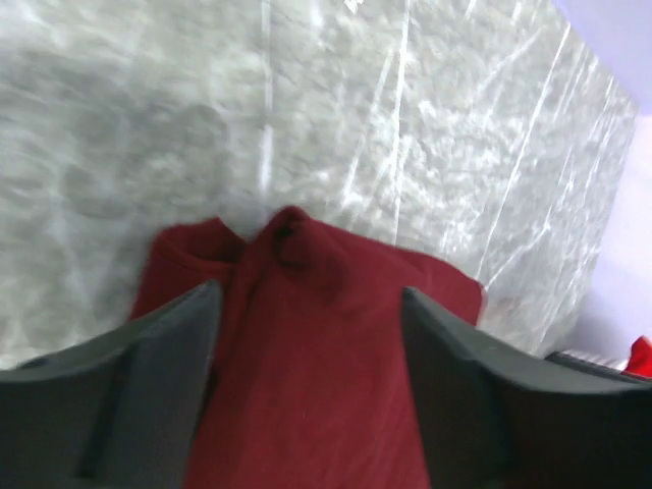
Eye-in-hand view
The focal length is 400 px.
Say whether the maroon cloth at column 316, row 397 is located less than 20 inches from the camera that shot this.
yes
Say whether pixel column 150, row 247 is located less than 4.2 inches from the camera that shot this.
no
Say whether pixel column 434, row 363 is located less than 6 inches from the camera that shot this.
yes
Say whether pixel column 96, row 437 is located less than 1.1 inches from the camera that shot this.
no
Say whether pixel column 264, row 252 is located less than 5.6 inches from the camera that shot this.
no
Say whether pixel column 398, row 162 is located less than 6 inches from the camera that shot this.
no
